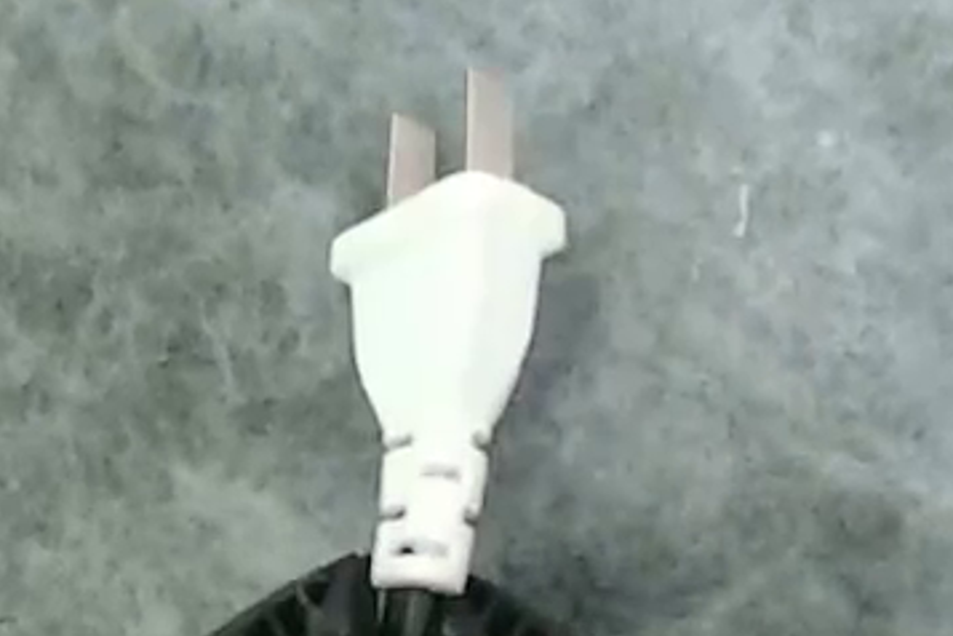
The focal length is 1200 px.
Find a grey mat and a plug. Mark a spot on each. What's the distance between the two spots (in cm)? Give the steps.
Grey mat: at (948, 89), depth ≈ 13.9 cm
Plug: at (444, 303), depth ≈ 11.9 cm
Offset across the image ≈ 6.3 cm
Depth offset = 13.9 - 11.9 = 2.0 cm
Total distance = sqrt(offset across the image^2 + depth offset^2) = sqrt(6.3^2 + 2.0^2) = 6.6 cm
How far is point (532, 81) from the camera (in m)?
0.139
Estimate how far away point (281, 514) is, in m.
0.136
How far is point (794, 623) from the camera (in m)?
0.136
